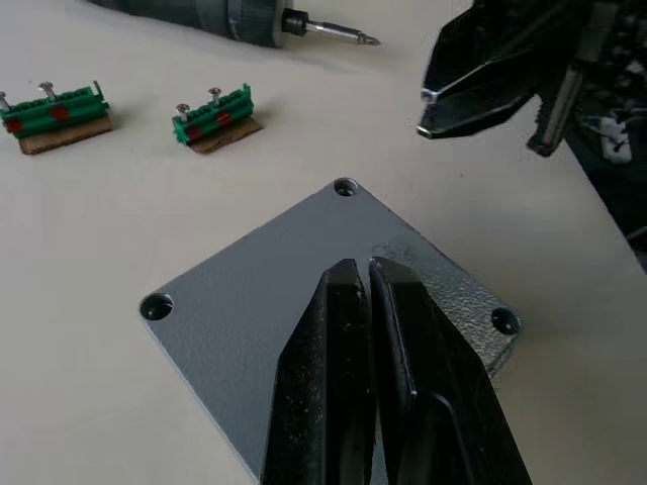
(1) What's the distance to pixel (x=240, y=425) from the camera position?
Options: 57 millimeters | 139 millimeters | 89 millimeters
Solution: 89 millimeters
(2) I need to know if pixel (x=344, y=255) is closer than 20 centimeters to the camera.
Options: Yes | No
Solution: Yes
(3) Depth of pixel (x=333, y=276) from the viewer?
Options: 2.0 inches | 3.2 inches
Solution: 3.2 inches
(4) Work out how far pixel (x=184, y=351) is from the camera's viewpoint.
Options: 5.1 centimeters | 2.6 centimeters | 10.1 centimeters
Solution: 10.1 centimeters
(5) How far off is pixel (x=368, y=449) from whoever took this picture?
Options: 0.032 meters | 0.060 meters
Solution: 0.060 meters
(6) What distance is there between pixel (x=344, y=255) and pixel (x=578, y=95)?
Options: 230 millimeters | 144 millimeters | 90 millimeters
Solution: 90 millimeters
